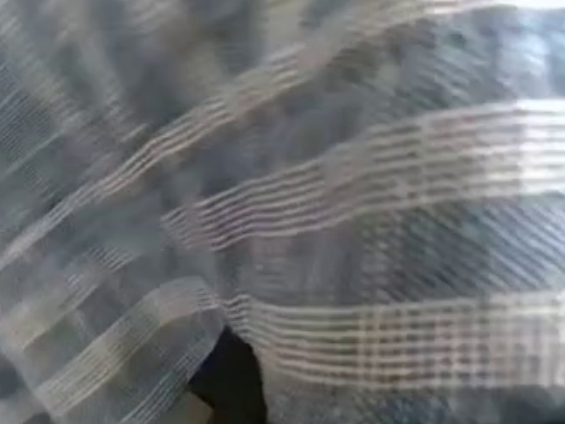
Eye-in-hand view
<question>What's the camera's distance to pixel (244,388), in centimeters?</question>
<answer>Pixel (244,388) sits about 7.1 cm away.</answer>
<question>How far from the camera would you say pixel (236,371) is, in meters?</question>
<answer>Estimated at 0.076 m.</answer>
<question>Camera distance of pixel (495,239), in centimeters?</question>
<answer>That's 6.1 cm.</answer>
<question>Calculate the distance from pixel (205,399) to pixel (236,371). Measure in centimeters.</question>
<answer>Best guess: 0.8 cm.</answer>
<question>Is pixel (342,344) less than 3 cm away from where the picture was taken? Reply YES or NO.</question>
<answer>NO</answer>
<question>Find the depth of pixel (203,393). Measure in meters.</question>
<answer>I'd estimate 0.071 m.</answer>
